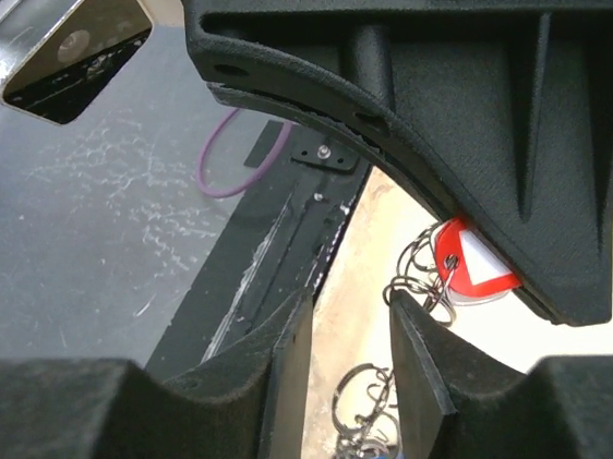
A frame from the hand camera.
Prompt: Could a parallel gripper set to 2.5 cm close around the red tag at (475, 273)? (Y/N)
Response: Y

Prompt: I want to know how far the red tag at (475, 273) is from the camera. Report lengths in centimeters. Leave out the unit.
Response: 12.1

